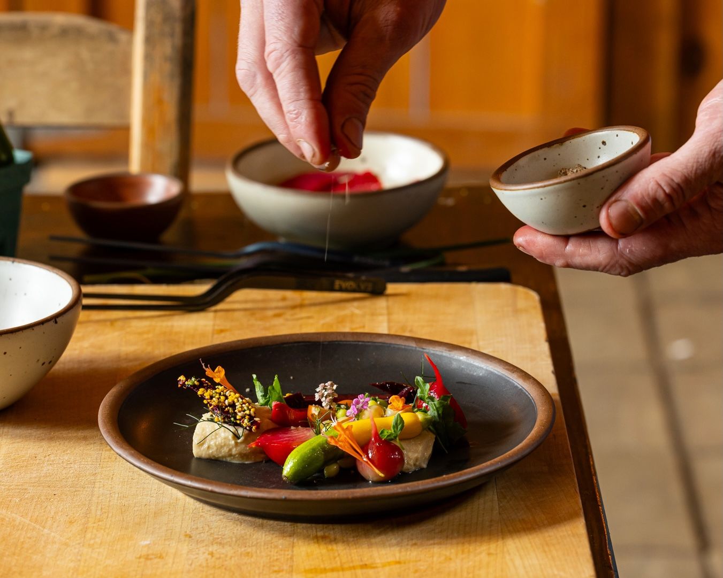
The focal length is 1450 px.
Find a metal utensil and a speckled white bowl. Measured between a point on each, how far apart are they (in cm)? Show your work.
Metal utensil: pixel (237, 285), depth ≈ 101.6 cm
Speckled white bowl: pixel (339, 209), depth ≈ 109.9 cm
Gap across the image ≈ 9.1 cm
Depth gap = 109.9 − 101.6 = 8.3 cm
Total distance = √(gap across the image² + depth gap²) = √(9.1² + 8.3²) = 12.3 cm
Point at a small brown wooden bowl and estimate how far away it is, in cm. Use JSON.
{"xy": [126, 205], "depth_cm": 113.3}
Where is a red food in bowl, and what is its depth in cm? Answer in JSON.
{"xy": [334, 182], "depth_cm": 117.8}
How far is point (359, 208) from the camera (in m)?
1.098
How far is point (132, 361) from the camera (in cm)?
92.2
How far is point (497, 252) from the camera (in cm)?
114.3
